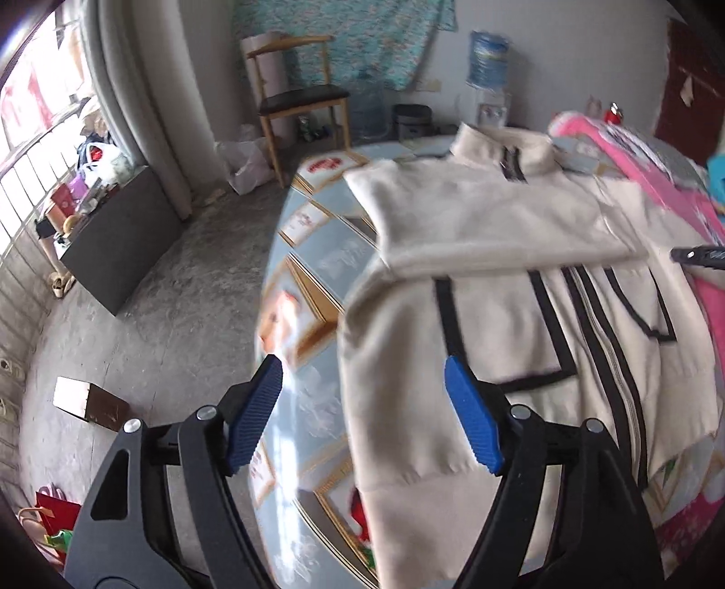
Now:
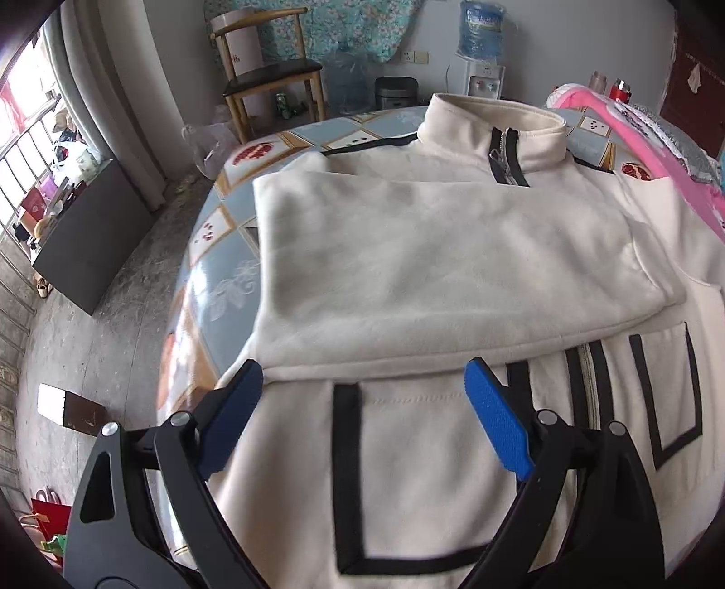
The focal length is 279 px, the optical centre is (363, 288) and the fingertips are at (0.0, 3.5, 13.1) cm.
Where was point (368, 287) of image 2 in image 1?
[443, 233]
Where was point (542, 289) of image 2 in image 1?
[543, 238]
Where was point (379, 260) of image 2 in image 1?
[446, 220]
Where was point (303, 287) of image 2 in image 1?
[407, 233]
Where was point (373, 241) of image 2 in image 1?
[438, 211]
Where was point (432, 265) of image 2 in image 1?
[476, 224]
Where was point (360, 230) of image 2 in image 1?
[430, 206]
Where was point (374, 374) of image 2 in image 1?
[458, 272]
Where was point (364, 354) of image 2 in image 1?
[451, 262]
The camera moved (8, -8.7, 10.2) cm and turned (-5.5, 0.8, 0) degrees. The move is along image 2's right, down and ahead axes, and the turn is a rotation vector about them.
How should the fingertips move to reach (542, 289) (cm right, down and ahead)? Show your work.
In image 1: (543, 238)
Lens distortion: too large to triangulate
Depth ≈ 17.0 cm
Right of the camera ≈ 12.8 cm
Down from the camera ≈ 0.1 cm
Offset = (right, down, depth) − fingertips = (12.8, 0.1, 17.0) − (0.0, 3.5, 13.1) = (12.8, -3.4, 3.9) cm
Is that point where the fingertips would close? no
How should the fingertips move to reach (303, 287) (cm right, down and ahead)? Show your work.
In image 1: (407, 233)
Lens distortion: small
Without the rotation = (407, 233) rotated by (5.5, -0.8, 0) degrees = (404, 205)
Disparity in x = 404 − 303 = 101 px
Pixels from centre = 404 − 363 = 41 px
Depth = (focal length × move right − pixels from centre × move ahead) ÷ disparity = (279 × 8 − 41 × 10.2) ÷ 101 = (2232 − 418.2) ÷ 101 = 1813.8 ÷ 101 = 18.0 cm
Right of the camera = (x − centre x) × depth ÷ focal length = (303 − 363) × 18.0 ÷ 279 = -3.9 cm
Down from the camera = (y − centre y) × depth ÷ focal length = (287 − 288) × 18.0 ÷ 279 = -0.1 cm
Offset = (right, down, depth) − fingertips = (-3.9, -0.1, 18.0) − (0.0, 3.5, 13.1) = (-3.9, -3.6, 4.9) cm
Is that point where the fingertips would close? no
